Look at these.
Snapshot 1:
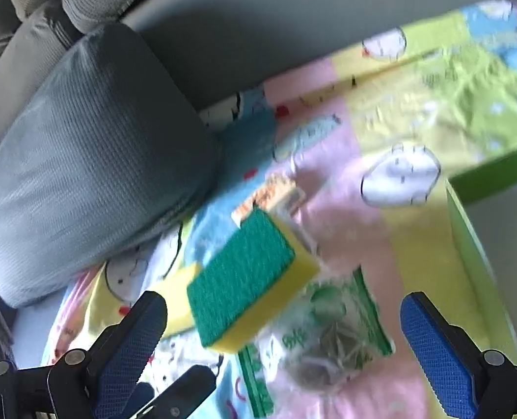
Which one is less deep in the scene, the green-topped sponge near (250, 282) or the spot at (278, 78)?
For the green-topped sponge near (250, 282) versus the spot at (278, 78), closer to the camera is the green-topped sponge near (250, 282).

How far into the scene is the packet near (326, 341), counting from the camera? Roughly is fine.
From the lens, the packet near (326, 341) is about 0.16 m away.

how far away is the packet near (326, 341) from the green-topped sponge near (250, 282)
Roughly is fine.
Measured point to point, the green-topped sponge near (250, 282) and the packet near (326, 341) are 0.06 m apart.

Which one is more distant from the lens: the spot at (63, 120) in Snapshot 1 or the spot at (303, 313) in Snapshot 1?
Between the spot at (63, 120) in Snapshot 1 and the spot at (303, 313) in Snapshot 1, the greater distance from the camera belongs to the spot at (63, 120) in Snapshot 1.

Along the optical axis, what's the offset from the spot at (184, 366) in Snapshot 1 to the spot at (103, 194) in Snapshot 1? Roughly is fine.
The front-to-back separation from the spot at (184, 366) in Snapshot 1 back to the spot at (103, 194) in Snapshot 1 is 0.11 m.

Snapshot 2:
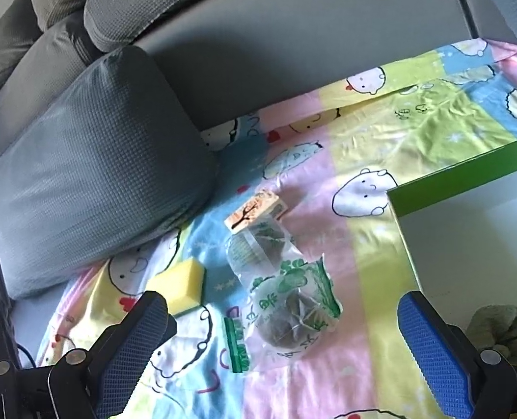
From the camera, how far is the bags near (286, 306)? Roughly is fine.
The bags near (286, 306) sit 0.22 m from the camera.

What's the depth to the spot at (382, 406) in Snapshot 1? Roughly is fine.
The estimated depth of the spot at (382, 406) in Snapshot 1 from the camera is 0.15 m.

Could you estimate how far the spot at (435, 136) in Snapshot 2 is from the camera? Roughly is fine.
The camera is separated from the spot at (435, 136) in Snapshot 2 by 0.34 m.

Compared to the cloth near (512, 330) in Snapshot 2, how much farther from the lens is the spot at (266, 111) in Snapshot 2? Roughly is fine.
The spot at (266, 111) in Snapshot 2 sits deeper in the scene than the cloth near (512, 330) in Snapshot 2, by 0.43 m.

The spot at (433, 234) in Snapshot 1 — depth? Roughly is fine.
The picture puts the spot at (433, 234) in Snapshot 1 at a depth of 0.21 m.

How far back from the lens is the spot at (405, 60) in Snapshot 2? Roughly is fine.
The picture puts the spot at (405, 60) in Snapshot 2 at a depth of 0.45 m.

